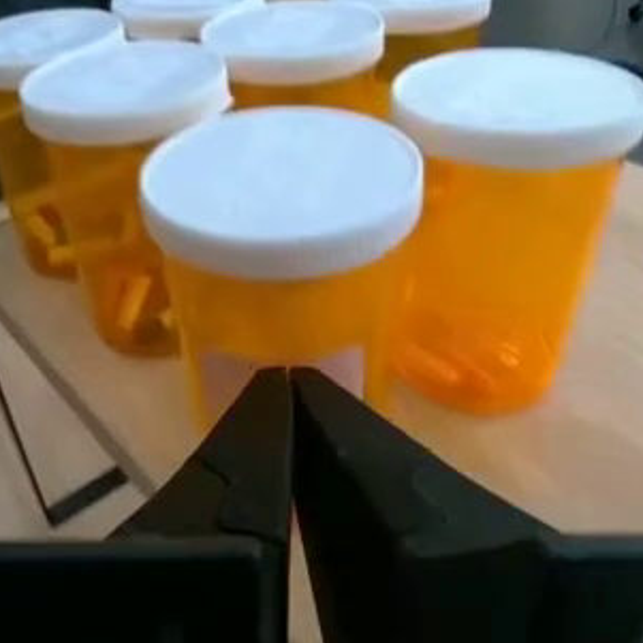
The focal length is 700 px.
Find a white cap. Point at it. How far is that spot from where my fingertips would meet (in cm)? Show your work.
Where the fingertips would meet: pixel (299, 394), depth ≈ 10.9 cm
White cap: pixel (283, 186), depth ≈ 10.6 cm
Ahead = object depth - fingertip depth = 10.6 - 10.9 = -0.3 cm
Right of the fingertips ≈ -0.3 cm
Down from the fingertips ≈ -3.2 cm
Total distance = √(ahead² + right² + down²) = √((-0.3)² + (-0.3)² + (-3.2)²) = 3.2 cm
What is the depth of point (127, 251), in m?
0.158
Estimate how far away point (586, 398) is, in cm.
15.1
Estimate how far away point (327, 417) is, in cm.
8.5
